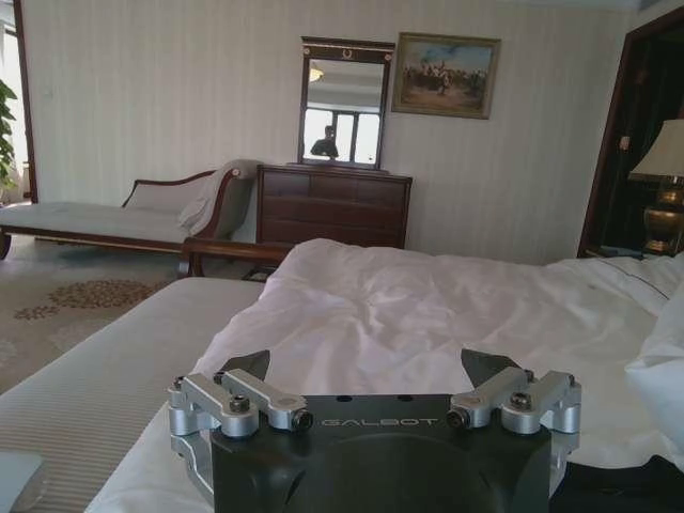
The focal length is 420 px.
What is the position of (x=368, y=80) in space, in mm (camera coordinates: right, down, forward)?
(195, -1450, 3361)

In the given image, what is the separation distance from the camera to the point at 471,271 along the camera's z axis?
143.9 centimetres

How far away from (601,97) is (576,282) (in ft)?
8.811

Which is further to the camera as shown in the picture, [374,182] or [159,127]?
[159,127]

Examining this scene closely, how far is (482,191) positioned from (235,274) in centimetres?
215.7

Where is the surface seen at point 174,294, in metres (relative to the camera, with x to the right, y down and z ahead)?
(-0.606, 0.117, 1.507)

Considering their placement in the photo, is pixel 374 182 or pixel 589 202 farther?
pixel 589 202

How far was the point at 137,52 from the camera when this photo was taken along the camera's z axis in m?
3.424

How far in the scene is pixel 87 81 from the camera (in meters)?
3.496

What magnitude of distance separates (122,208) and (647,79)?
13.912ft

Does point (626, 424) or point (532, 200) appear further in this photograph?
point (532, 200)

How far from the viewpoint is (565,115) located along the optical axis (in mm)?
3385

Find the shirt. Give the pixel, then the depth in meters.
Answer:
[631,486], 0.496 meters

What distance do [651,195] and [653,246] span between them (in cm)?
112.8

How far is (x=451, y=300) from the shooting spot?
110.8 cm

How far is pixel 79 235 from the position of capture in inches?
119.52

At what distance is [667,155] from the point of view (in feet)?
7.134

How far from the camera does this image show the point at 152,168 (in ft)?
11.933
